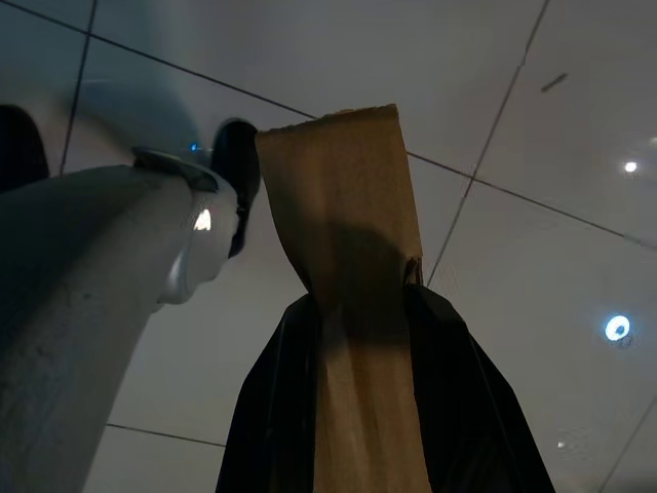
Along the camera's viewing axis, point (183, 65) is 547 mm out.
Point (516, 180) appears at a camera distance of 665 mm.
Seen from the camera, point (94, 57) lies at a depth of 531 mm.
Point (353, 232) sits 105 mm from the camera.
